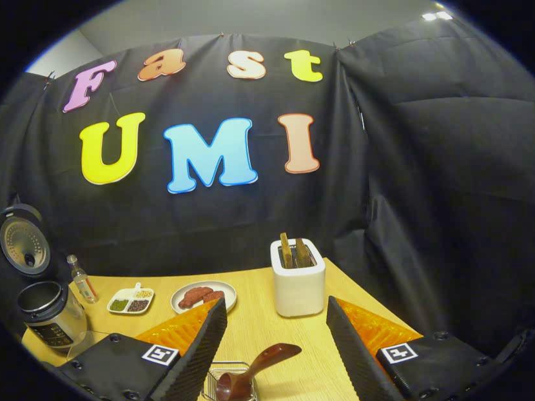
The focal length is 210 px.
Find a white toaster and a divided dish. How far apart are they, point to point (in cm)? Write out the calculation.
White toaster: pixel (298, 289), depth ~ 40.8 cm
Divided dish: pixel (130, 300), depth ~ 47.0 cm
Offset across the image ~ 51.6 cm
Depth offset = 47.0 - 40.8 = 6.2 cm
Distance = sqrt(offset across the image**2 + depth offset**2) = sqrt(51.6**2 + 6.2**2) = 52.0 cm
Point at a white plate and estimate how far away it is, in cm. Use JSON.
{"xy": [229, 295], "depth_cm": 53.8}
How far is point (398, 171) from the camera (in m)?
0.791
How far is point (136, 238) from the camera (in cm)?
73.1
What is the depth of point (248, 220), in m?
0.880
